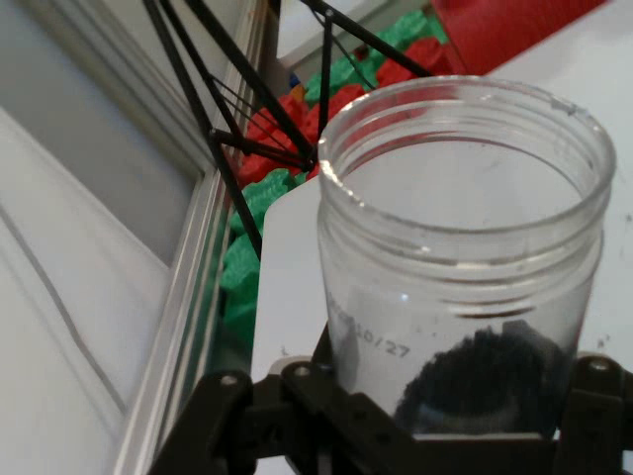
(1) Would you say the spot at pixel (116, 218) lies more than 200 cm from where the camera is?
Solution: No
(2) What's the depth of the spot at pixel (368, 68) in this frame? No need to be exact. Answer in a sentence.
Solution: Along the camera's viewing axis, the spot at pixel (368, 68) is 113 cm out.
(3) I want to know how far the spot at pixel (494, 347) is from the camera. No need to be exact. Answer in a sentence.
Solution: Looking through the camera, the spot at pixel (494, 347) is about 12 cm away.
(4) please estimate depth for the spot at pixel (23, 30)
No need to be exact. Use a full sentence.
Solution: The distance between the camera and the spot at pixel (23, 30) comes out to 88 cm.
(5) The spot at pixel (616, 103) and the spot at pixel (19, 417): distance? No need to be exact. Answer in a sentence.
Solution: A straight line from the spot at pixel (616, 103) to the spot at pixel (19, 417) would be 64 cm long.
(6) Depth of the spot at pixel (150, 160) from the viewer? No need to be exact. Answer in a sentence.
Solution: The range from the camera to the spot at pixel (150, 160) is 102 cm.
